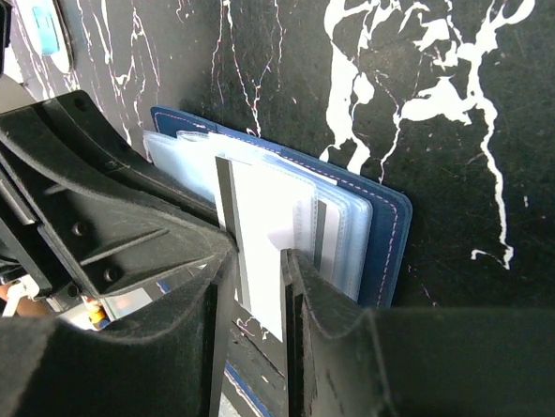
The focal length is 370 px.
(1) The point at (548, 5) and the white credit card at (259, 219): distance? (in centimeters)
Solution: 11.7 centimeters.
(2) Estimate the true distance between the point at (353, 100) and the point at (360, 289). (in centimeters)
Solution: 6.9 centimeters.
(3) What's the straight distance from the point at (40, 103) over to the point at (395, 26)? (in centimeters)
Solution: 17.3 centimeters.
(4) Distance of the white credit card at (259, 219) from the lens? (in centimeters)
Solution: 16.1 centimeters.
